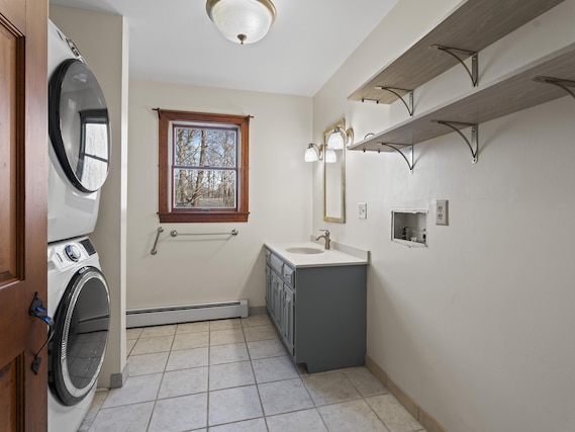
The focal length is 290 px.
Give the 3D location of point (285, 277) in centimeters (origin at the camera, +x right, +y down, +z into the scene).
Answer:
(-1, 50, 236)

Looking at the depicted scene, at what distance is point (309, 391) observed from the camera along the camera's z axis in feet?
6.28

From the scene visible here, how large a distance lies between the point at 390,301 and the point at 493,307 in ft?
2.43

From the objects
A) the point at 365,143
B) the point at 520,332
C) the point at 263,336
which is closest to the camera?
the point at 520,332

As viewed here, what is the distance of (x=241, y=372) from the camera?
212cm

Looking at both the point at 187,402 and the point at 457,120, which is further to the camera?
the point at 187,402

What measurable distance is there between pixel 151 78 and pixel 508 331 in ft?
11.0

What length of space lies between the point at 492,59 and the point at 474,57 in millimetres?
97

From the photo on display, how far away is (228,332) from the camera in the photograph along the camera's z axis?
9.24 feet

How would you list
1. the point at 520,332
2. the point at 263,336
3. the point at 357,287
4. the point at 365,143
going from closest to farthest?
the point at 520,332, the point at 365,143, the point at 357,287, the point at 263,336

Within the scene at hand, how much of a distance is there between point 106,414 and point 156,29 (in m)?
2.54

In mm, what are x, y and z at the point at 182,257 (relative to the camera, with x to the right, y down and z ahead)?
(-1094, 433, 3077)

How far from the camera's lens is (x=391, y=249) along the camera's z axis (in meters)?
1.90

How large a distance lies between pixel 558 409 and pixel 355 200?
1637 millimetres

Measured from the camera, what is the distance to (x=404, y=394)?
1770 mm

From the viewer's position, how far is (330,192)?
284cm

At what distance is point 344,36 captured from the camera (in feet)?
7.18

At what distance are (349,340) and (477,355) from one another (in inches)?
40.2

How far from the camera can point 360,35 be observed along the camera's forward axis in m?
2.17

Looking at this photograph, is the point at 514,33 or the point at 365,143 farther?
the point at 365,143

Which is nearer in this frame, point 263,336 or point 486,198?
point 486,198

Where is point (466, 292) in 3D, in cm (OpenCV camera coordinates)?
(83, 36, 135)

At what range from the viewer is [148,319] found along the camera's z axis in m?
2.94
